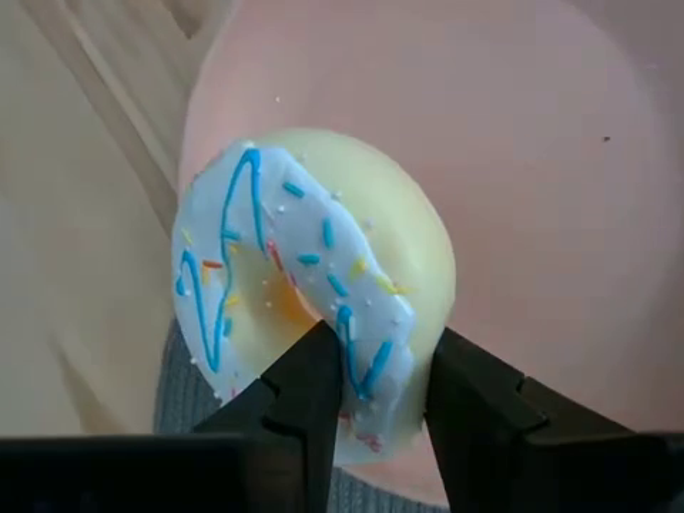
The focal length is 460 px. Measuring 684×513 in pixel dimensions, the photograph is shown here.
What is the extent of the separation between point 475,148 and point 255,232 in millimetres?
86

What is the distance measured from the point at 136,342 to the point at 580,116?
19.7 cm

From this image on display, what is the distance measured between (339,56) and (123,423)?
0.187 m

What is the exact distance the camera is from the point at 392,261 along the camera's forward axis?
8.5cm

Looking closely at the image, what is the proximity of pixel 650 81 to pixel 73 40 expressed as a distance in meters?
0.228

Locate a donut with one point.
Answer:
(302, 314)

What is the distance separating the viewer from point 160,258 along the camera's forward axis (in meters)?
0.201

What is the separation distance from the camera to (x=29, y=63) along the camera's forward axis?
0.215 metres

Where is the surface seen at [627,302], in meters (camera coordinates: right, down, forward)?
(0.087, 0.014, 0.141)

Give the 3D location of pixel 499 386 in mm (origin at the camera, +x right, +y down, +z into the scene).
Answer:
(24, 20, 70)

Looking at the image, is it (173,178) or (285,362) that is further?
(173,178)

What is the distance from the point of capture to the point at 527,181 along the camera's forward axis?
14.8 cm

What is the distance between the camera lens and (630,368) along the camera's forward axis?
141 mm

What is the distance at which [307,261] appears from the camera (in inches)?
3.64

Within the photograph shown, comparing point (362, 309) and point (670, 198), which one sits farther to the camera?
point (670, 198)

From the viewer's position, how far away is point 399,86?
0.156 metres

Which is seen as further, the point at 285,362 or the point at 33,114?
the point at 33,114

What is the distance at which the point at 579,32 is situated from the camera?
0.136 m
